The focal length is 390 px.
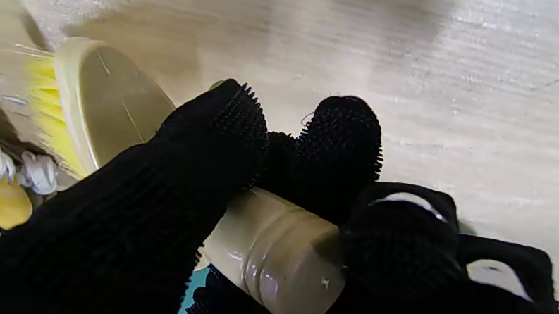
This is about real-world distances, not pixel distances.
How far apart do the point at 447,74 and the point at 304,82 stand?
0.053 meters

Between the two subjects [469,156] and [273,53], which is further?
[469,156]

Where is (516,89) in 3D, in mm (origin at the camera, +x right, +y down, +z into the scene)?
(83, -24, 136)

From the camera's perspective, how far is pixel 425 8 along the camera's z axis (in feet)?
0.380

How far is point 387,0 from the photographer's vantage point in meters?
0.116

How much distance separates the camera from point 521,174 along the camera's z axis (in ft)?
0.588

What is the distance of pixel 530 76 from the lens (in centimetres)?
12.9

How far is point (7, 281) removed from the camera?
0.176 ft

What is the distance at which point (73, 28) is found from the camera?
157mm

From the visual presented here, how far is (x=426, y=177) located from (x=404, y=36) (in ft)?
0.314

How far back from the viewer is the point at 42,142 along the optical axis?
0.883 feet

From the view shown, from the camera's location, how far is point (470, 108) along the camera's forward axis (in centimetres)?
14.9

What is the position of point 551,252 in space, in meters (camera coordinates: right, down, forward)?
(0.174, 0.061, 0.246)

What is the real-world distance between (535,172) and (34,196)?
32.7cm

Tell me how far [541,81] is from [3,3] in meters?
0.203

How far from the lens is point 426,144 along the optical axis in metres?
0.175

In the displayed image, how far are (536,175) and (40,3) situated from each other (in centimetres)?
22.4

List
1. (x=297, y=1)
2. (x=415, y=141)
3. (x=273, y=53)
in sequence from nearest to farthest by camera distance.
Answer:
(x=297, y=1) → (x=273, y=53) → (x=415, y=141)

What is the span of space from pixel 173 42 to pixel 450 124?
0.117 meters

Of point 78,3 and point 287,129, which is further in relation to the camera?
point 287,129

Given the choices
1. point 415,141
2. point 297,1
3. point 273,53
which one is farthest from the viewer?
point 415,141

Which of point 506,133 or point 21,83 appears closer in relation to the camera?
point 506,133

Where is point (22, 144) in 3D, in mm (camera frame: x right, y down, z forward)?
(-187, -9, 277)
